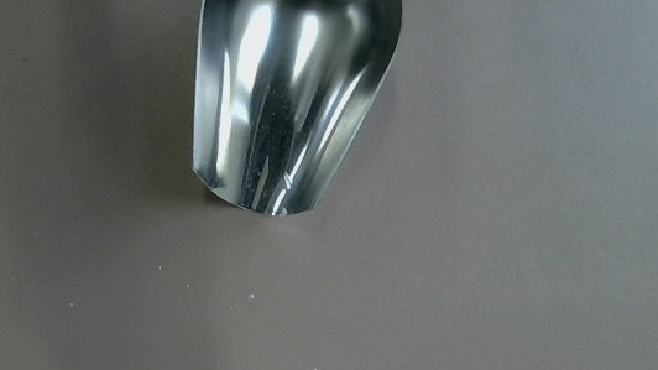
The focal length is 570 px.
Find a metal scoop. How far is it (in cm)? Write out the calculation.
Position in the image: (301, 17)
Endpoints: (198, 66), (383, 77)
Apparent span = √((383 − 198)² + (77 − 66)²) = 185 px
Actual span ≈ 9.2 cm
Depth = focal length × actual span ÷ apparent span = 570 × 9.2 ÷ 185 = 28.3 cm
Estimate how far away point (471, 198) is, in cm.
31.3
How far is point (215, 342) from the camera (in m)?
0.320
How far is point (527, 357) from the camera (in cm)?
31.5
